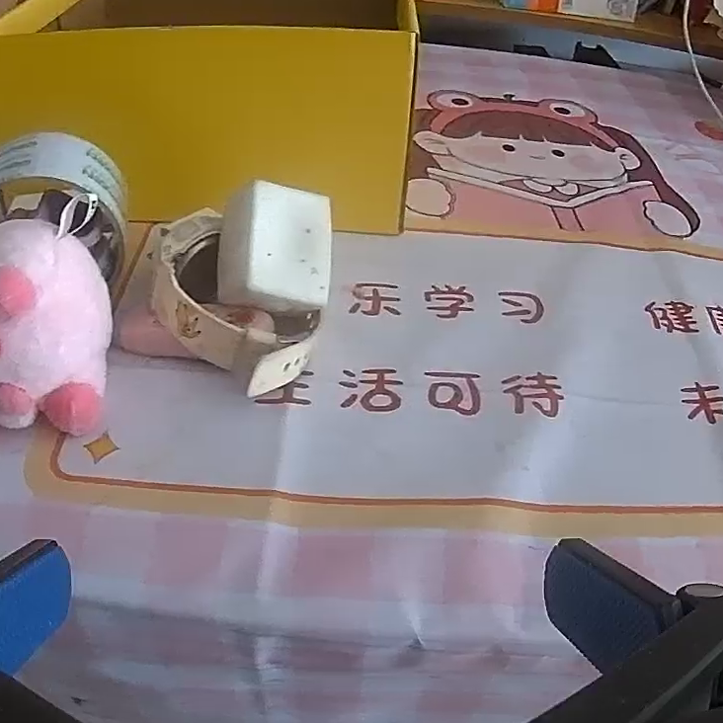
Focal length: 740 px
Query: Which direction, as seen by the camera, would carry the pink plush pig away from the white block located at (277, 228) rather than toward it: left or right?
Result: left
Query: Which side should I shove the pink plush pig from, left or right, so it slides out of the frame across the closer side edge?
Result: right
